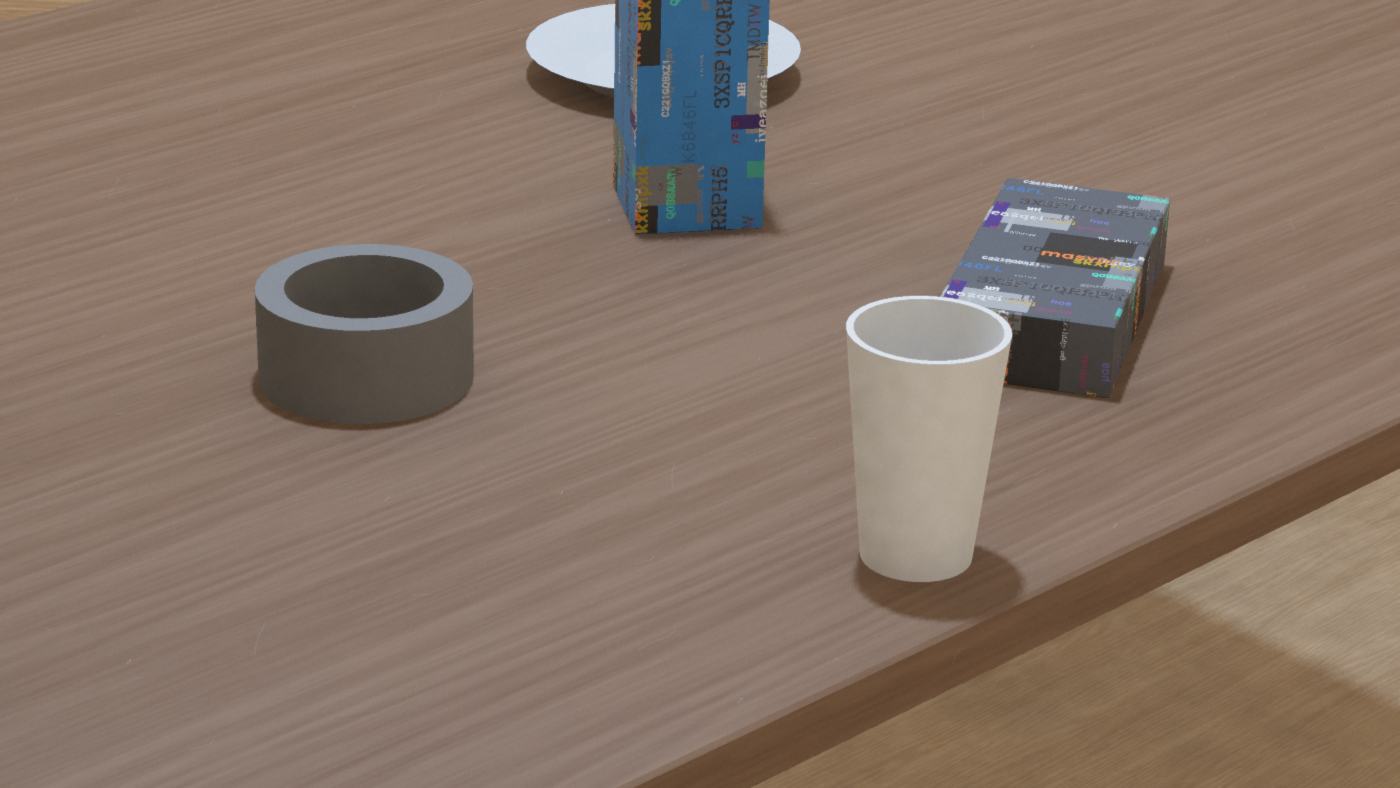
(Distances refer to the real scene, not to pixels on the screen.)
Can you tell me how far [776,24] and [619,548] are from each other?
65.7 centimetres

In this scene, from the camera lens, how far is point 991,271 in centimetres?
153.9

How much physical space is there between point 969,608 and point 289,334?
35.4 centimetres

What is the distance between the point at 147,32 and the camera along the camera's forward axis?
195.4cm

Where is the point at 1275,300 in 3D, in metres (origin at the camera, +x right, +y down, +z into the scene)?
(0.298, -0.048, 1.610)

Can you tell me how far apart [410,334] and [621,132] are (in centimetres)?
29.0

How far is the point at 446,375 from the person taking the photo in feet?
4.817

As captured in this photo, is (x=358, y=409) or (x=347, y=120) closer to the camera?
(x=358, y=409)

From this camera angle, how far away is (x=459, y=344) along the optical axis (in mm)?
1471

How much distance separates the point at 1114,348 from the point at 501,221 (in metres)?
0.369

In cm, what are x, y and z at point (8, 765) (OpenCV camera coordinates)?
(-26.3, 14.1, 118.4)

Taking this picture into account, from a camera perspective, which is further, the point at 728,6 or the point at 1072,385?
the point at 728,6

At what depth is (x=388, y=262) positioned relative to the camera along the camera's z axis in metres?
1.517

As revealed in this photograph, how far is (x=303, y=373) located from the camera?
4.764ft

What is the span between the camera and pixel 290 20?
198.0 centimetres

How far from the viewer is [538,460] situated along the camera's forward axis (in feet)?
4.680

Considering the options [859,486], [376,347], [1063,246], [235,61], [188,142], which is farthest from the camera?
[235,61]
